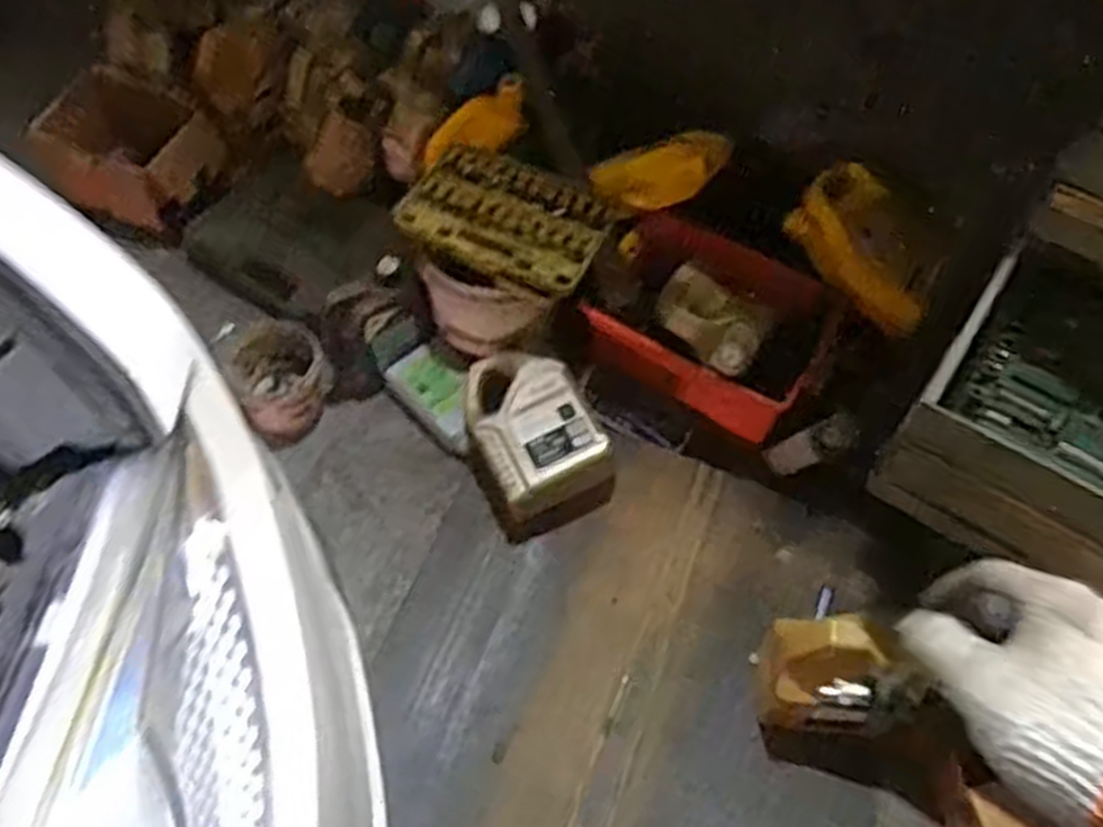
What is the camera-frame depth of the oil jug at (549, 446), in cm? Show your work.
Opposite edges: (498, 353), (573, 515)
Real size across the line of sight ~ 29.5 cm
Size in pixels = sqrt((573 - 498)**2 + (515 - 353)**2) = 179 px
Focal length ~ 960 px
Depth = focal length * real size / size in pixels = 960 * 29.5 / 179 = 158.2 cm
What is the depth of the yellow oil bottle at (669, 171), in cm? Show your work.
Opposite edges: (595, 192), (733, 146)
Real size across the line of sight ~ 25.5 cm
Size in pixels = sqrt((733 - 595)**2 + (192 - 146)**2) = 145 px
Depth = focal length * real size / size in pixels = 960 * 25.5 / 145 = 168.8 cm
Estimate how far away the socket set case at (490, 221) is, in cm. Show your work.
Opposite edges: (415, 180), (593, 261)
Real size across the line of sight ~ 31.8 cm
Size in pixels = sqrt((593 - 415)**2 + (261 - 180)**2) = 196 px
Depth = focal length * real size / size in pixels = 960 * 31.8 / 196 = 155.8 cm
